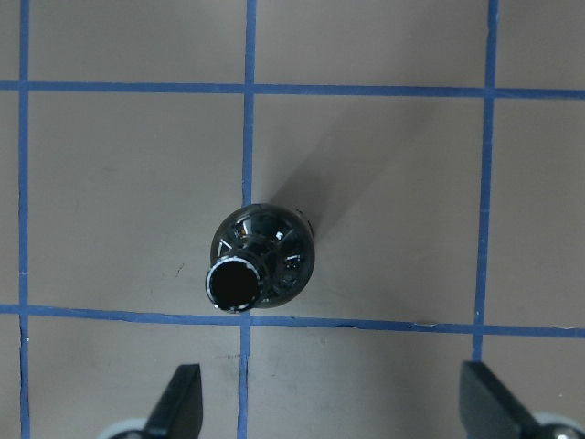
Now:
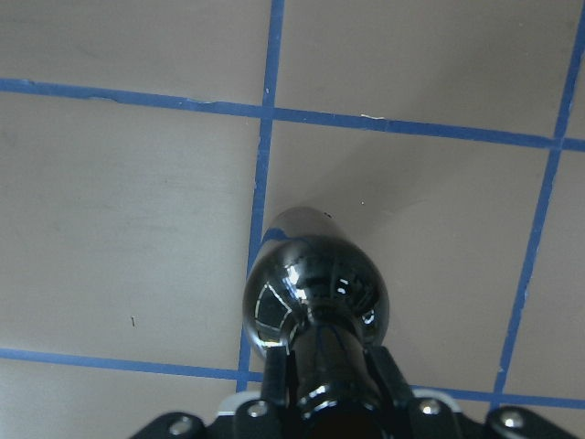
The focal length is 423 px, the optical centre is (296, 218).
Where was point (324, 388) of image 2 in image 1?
out of view
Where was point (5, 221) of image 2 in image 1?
[267, 425]
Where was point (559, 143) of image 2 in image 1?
out of view
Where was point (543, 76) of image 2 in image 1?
out of view
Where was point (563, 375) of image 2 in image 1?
out of view
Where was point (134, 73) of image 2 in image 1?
[373, 307]
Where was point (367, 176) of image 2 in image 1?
[563, 374]
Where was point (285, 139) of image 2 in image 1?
[494, 348]
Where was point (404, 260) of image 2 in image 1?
out of view
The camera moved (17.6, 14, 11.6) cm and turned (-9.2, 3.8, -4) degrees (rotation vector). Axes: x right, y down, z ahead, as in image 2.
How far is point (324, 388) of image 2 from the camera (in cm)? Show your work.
In image 1: out of view, so can't triangulate
Depth ~ 13.4 cm
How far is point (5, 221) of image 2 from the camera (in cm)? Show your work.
In image 1: (267, 425)
Lens distortion: small
Without the rotation = (267, 425) rotated by (9.2, -3.8, 4) degrees = (230, 344)
Disparity in x = 230 - 5 = 225 px
Pixels from centre = 230 - 296 = -66 px
Depth = (focal length * move right - pixels from centre * move ahead) / disparity = (423 * 17.6 - (-66) * 11.6) / 225 = (7444.8 - (-765.6)) / 225 = 8210.4 / 225 = 36.5 cm
